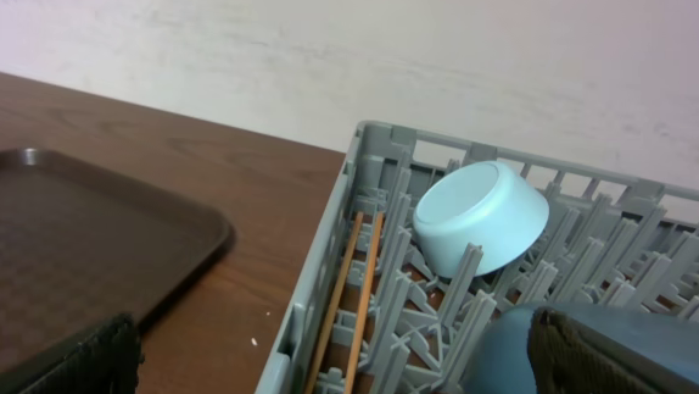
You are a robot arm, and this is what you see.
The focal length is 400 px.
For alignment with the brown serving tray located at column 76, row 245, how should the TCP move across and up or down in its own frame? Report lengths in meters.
left: 0.224m, then down: 0.112m
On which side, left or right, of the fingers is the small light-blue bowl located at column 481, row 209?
right
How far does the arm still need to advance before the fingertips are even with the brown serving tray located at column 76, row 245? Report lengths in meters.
0.229m
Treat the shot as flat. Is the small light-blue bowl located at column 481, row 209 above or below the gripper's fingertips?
above
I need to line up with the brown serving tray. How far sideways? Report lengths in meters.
left: 0.224m
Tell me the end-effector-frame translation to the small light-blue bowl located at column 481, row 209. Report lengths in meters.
right: 0.120m, then down: 0.063m, then forward: 0.206m
